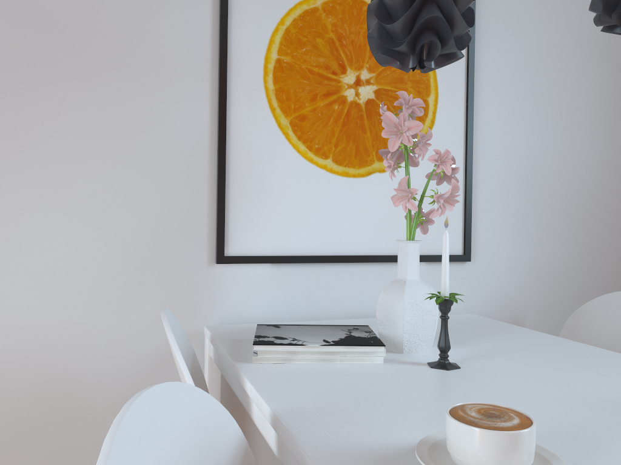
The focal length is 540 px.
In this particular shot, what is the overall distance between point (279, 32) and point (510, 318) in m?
1.15

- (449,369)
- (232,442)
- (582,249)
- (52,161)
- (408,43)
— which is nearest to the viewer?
(232,442)

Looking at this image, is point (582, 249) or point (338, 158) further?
point (582, 249)

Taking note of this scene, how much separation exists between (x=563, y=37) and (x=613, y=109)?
0.32m

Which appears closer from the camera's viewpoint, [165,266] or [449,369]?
[449,369]

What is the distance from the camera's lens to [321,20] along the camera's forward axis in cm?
153

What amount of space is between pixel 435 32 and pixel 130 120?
85 cm

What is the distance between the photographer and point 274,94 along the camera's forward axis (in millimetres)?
1486

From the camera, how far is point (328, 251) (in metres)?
1.54

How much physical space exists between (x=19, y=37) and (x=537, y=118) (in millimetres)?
1545

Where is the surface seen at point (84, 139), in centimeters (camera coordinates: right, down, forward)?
(-53, -22, 135)

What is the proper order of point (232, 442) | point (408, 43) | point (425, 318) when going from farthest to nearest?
point (425, 318), point (408, 43), point (232, 442)

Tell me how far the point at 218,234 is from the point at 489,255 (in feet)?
2.89

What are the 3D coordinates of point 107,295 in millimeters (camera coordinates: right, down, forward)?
(-476, 177, 1369)

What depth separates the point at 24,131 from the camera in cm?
131

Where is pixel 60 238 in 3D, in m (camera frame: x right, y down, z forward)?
(-0.58, 0.03, 1.33)

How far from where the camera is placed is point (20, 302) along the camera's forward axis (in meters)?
1.31

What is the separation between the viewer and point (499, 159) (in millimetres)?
1731

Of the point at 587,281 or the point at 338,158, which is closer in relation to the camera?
the point at 338,158

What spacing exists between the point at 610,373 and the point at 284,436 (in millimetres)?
677

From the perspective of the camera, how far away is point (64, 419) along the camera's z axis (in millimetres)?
1342

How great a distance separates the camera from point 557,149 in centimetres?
180

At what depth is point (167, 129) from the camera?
4.62 ft
